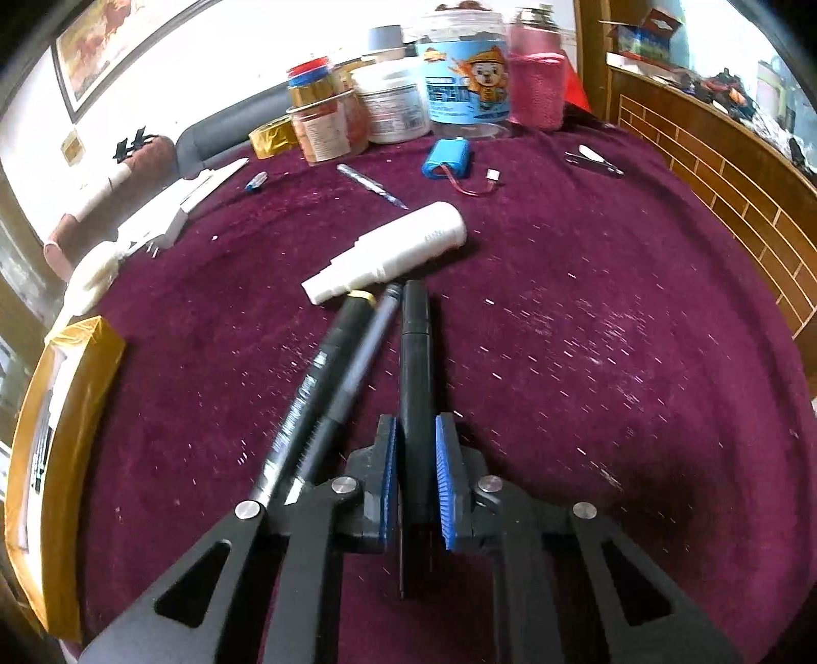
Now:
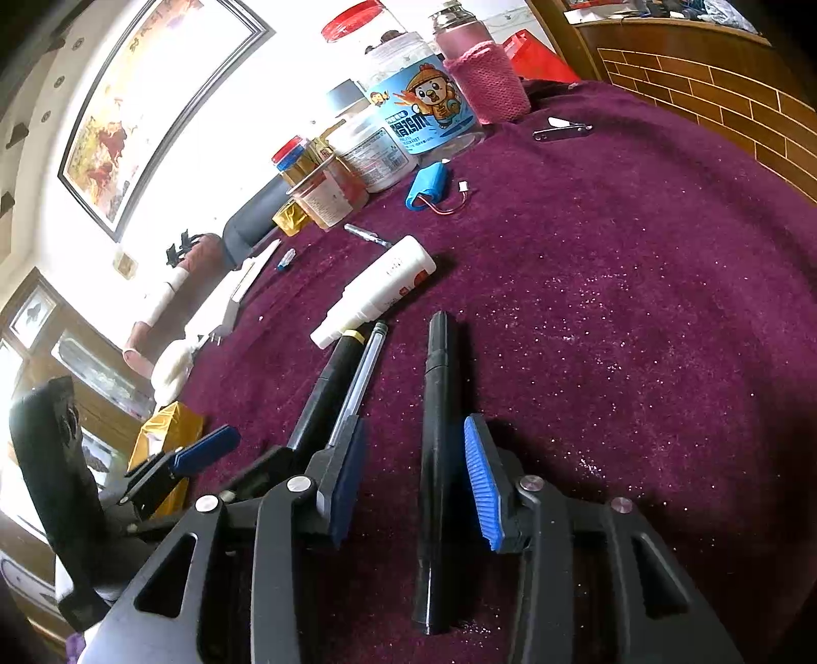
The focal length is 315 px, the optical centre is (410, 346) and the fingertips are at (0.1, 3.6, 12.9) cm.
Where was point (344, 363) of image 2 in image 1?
[349, 324]
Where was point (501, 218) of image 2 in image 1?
[531, 222]
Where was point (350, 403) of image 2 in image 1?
[355, 372]
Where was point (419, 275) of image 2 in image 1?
[450, 248]
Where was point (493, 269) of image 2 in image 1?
[525, 270]
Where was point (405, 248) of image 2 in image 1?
[442, 217]
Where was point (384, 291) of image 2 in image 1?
[410, 254]
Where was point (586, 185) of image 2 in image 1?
[615, 226]
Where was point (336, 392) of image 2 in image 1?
[338, 357]
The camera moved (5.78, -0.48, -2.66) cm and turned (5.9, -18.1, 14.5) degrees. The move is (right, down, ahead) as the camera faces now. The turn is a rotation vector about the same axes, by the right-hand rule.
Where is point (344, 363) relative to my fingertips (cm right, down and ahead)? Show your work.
Same point in image 1: (349, 324)
Lens distortion: small
With the camera's turn undone = (349, 324) rotated by (-5.9, 18.1, -14.5) degrees = (449, 360)
Shift in x = 449 - 344 = 105 px
Pixels from centre = 449 - 410 = 39 px
Depth = (focal length * move right - pixels from centre * move ahead) / shift = (315 * 5.78 - 39 * (-2.66)) / 105 = (1820.7 - (-103.74)) / 105 = 1924.44 / 105 = 18.3 cm
Right of the camera = (x - centre x) * depth / focal length = (344 - 410) * 18.3 / 315 = -3.8 cm
Down from the camera = (y - centre y) * depth / focal length = (363 - 346) * 18.3 / 315 = 1.0 cm
From the fingertips = (right, down, depth) - fingertips = (-3.8, 1.0, 18.3) - (0.1, 3.6, 12.9) = (-3.9, -2.6, 5.4) cm
Between the fingers? no
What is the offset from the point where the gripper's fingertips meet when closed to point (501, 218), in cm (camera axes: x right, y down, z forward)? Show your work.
Same point in image 1: (531, 222)
Lens distortion: large, but it mostly cancels out here
With the camera's turn undone = (531, 222) rotated by (-5.9, 18.1, -14.5) degrees = (617, 197)
Shift in x = 617 - 501 = 116 px
Pixels from centre = 617 - 410 = 207 px
Depth = (focal length * move right - pixels from centre * move ahead) / shift = (315 * 5.78 - 207 * (-2.66)) / 116 = (1820.7 - (-550.62)) / 116 = 2371.32 / 116 = 20.4 cm
Right of the camera ≈ 6.5 cm
Down from the camera ≈ -9.0 cm
From the fingertips = (right, down, depth) - fingertips = (6.5, -9.0, 20.4) - (0.1, 3.6, 12.9) = (6.4, -12.6, 7.5) cm
Between the fingers? no
